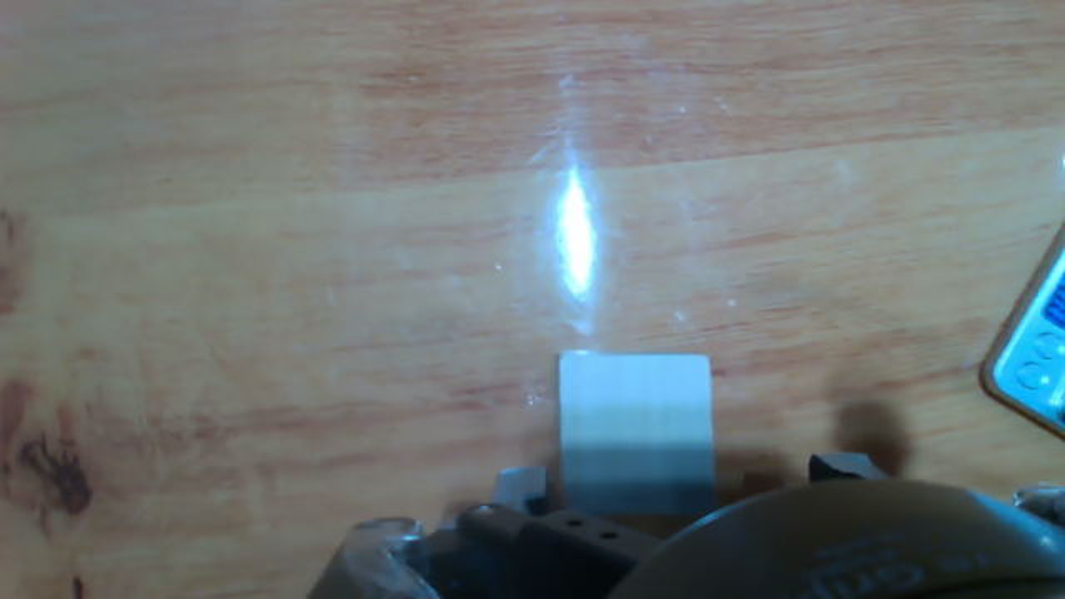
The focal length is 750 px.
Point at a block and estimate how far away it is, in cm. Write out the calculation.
Position in the image: (634, 428)
Opposite edges: (636, 355), (636, 514)
Span in pixels = 514 - 355 = 159 px
Physical span ≈ 6.0 cm
Depth = focal length * physical span / span in pixels = 750 * 6.0 / 159 = 28.3 cm
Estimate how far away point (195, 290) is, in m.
0.30
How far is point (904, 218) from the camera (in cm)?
29.0
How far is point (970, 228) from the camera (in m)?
0.29
